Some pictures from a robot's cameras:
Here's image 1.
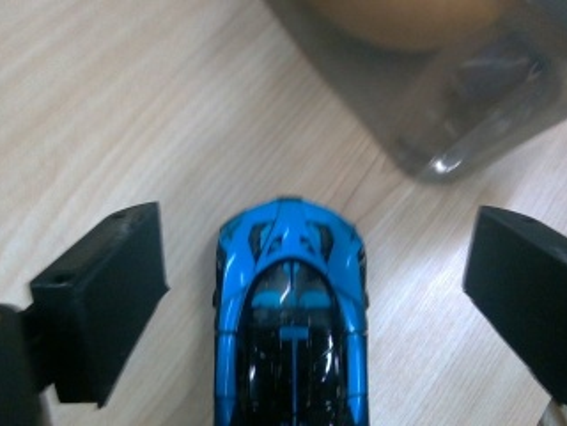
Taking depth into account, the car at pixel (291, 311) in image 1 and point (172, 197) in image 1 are 8.7 cm apart.
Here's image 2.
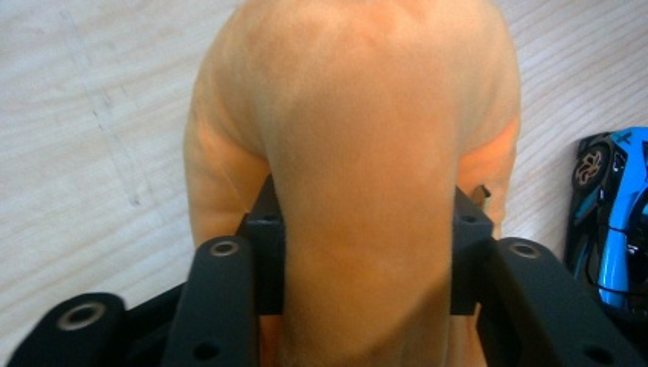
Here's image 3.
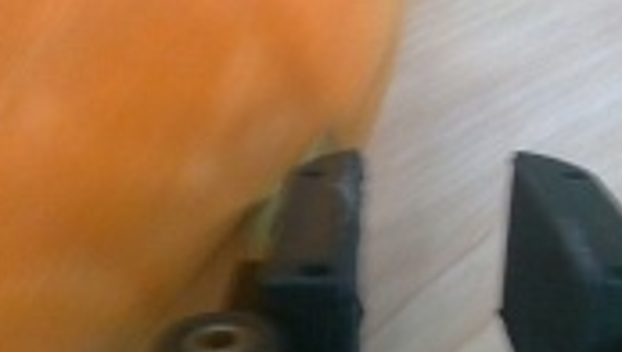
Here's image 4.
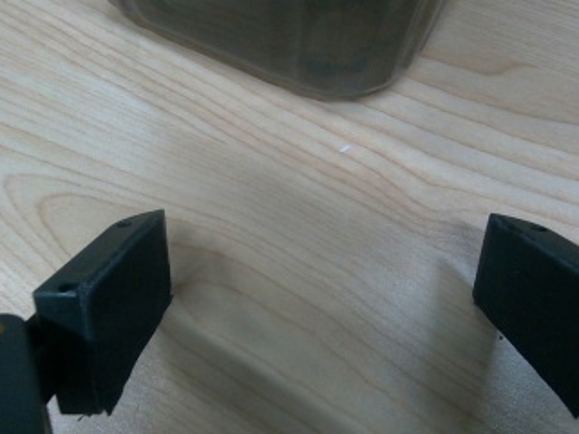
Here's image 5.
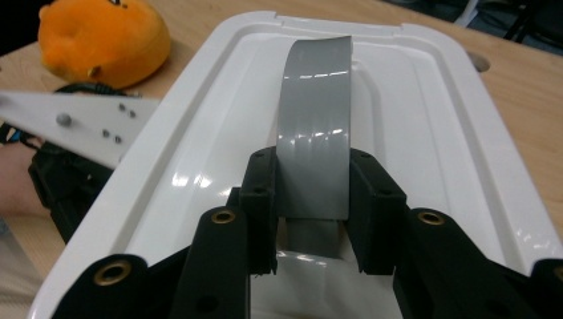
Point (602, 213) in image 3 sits 8.9 cm from the camera.
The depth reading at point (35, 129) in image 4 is 12.6 cm.
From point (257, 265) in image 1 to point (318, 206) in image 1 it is 4.0 cm.
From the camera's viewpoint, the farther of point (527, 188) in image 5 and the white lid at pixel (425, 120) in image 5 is the white lid at pixel (425, 120) in image 5.
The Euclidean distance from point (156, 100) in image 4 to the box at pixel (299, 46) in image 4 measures 5.1 cm.
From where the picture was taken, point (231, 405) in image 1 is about 15.1 cm away.
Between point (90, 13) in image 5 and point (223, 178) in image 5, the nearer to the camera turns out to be point (223, 178) in image 5.
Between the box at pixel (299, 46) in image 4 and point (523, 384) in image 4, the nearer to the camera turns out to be point (523, 384) in image 4.
